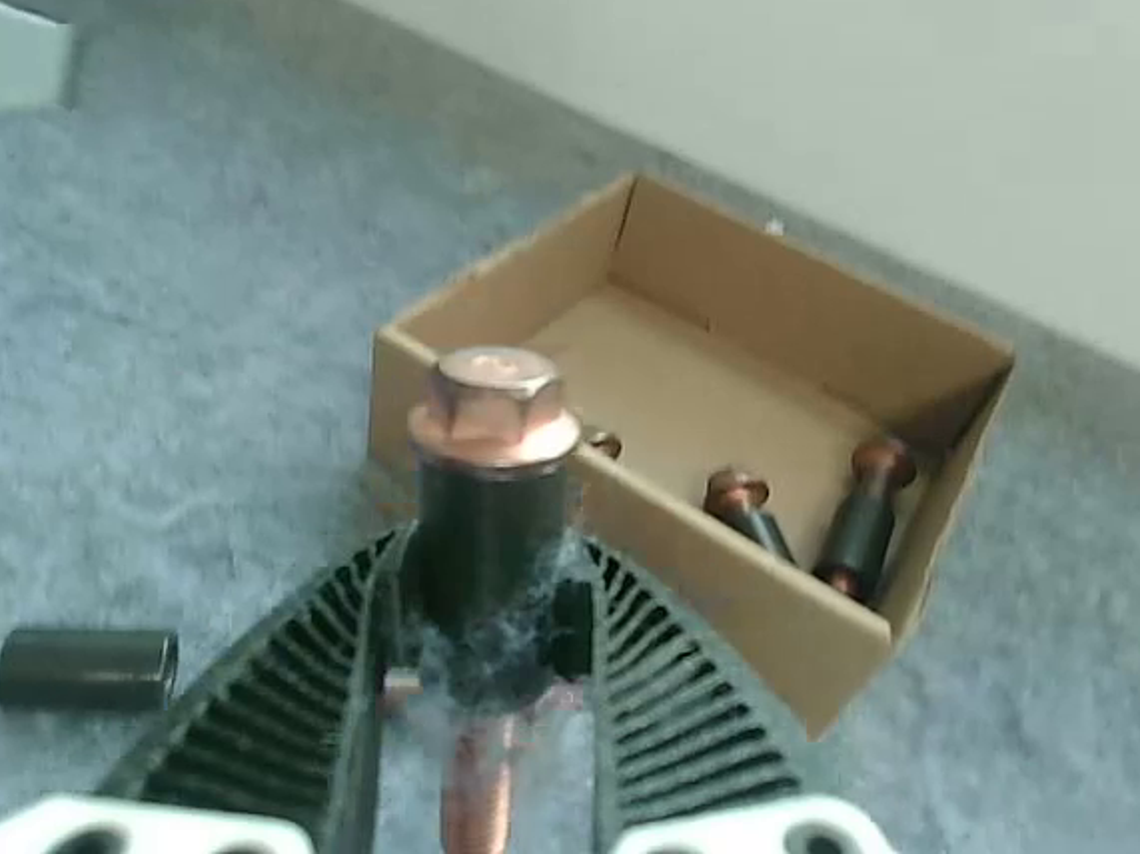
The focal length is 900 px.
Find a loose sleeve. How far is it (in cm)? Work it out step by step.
Position in the image: (86, 667)
Edges: (85, 710), (88, 626)
Size in pixels = √((88 - 85)² + (710 - 626)²) = 84 px
True size ≈ 1.8 cm
Depth = focal length × true size / size in pixels = 900 × 1.8 / 84 = 19.3 cm
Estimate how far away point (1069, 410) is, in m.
0.374
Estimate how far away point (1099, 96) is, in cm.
37.5
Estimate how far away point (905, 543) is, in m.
0.282
